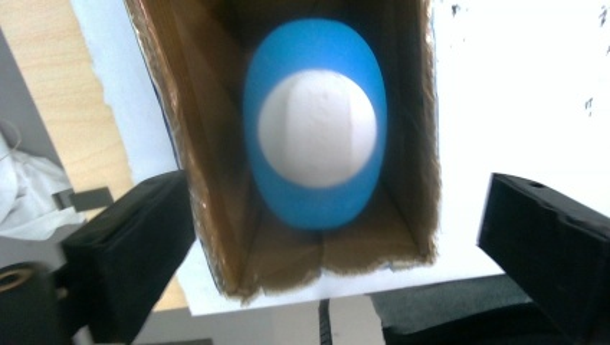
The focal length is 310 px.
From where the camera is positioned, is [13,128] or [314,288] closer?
[314,288]

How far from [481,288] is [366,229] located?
1.389 feet

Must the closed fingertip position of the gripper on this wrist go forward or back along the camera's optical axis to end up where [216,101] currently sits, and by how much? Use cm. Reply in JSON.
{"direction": "forward", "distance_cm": 5.1}

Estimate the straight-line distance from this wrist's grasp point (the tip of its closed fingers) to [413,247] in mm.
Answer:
48

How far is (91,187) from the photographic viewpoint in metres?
0.324

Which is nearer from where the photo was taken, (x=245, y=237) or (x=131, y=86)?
(x=245, y=237)

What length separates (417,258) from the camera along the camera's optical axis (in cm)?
12.9

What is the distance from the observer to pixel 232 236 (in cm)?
15.3

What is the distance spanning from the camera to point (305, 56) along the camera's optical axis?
0.106 meters

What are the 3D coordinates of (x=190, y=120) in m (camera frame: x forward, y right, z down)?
(0.128, -0.047, -0.022)

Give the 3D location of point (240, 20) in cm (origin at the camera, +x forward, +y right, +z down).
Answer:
(24.9, -5.2, -12.2)

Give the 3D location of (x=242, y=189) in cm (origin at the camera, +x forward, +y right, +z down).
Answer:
(18.2, -3.7, 0.9)

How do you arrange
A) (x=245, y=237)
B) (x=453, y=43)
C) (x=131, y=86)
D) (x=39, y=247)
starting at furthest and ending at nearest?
(x=39, y=247) → (x=131, y=86) → (x=453, y=43) → (x=245, y=237)

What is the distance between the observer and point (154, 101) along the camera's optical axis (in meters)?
0.283

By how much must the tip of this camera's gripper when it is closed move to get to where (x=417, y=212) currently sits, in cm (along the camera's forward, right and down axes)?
(1.9, 3.8, 0.9)

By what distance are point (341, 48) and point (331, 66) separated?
1.0 cm

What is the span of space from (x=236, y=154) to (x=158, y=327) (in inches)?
47.93

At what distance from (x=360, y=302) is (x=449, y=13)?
1019mm

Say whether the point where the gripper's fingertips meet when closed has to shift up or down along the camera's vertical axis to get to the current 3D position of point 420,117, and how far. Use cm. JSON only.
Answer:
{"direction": "up", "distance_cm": 2.8}

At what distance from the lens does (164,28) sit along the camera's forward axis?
4.65 inches

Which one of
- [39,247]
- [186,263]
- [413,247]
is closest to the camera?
[413,247]

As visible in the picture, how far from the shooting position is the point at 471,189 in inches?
11.46

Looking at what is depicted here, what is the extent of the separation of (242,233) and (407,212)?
0.084 metres

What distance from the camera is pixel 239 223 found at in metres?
0.164

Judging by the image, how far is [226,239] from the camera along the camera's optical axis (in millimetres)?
144

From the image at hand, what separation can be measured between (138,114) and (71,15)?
9.9 cm

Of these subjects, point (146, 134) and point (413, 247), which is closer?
point (413, 247)
